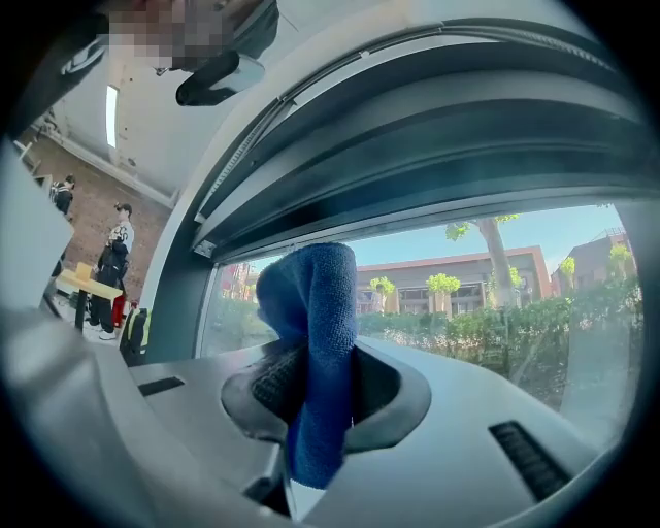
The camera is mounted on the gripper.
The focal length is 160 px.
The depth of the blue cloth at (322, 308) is 9 cm.
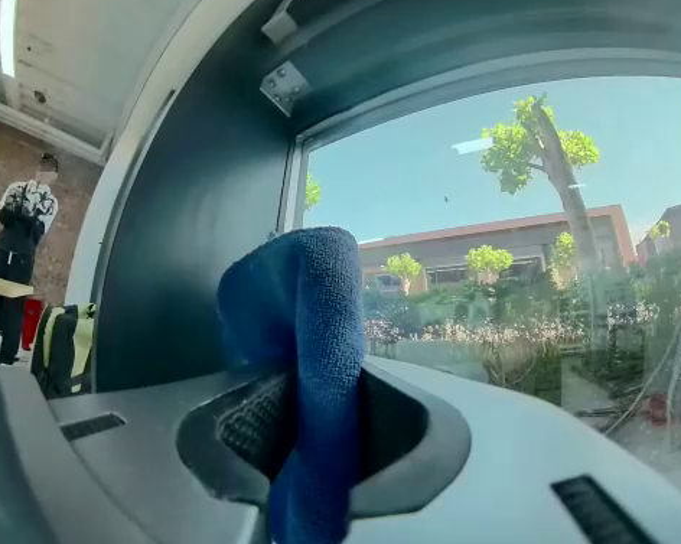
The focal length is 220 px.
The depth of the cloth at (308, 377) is 9 cm.
